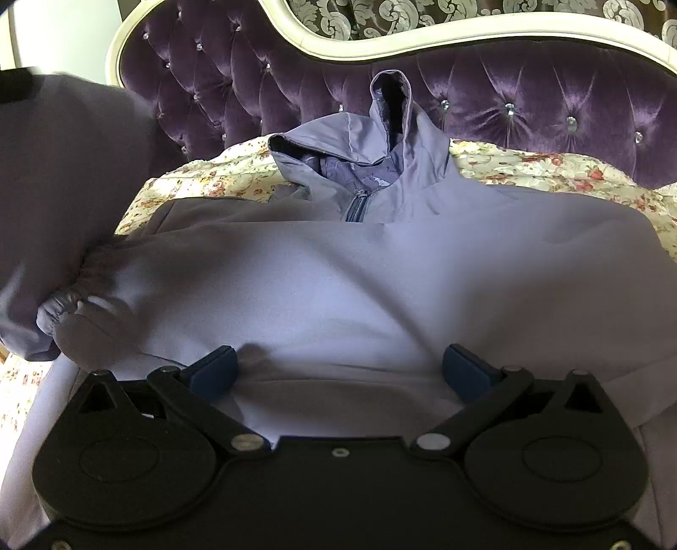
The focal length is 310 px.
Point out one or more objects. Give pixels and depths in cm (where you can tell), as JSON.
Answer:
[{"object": "elastic-cuffed sleeve", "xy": [72, 304]}, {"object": "floral sheet", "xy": [550, 169], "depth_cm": 27.2}]

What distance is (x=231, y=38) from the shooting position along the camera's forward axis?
1.594ft

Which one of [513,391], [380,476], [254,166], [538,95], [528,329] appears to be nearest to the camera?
[380,476]

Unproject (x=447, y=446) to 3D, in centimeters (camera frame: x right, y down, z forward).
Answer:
(2.1, 3.4, 5.4)

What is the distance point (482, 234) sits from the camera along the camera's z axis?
0.160 metres

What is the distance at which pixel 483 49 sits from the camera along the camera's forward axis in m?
0.306

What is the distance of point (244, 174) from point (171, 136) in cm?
40.2

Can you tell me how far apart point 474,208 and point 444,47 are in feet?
1.104

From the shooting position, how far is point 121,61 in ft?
1.592

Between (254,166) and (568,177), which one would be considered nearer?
(568,177)

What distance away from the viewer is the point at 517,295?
129 mm

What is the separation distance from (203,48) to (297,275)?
2.198ft

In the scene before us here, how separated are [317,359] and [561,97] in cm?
40.1

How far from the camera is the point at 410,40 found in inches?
14.77

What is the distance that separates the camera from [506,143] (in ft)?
1.135

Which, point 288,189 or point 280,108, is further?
point 280,108

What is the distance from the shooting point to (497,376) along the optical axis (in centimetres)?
8.4

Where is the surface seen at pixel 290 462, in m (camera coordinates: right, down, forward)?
(-0.010, 0.035, 0.052)
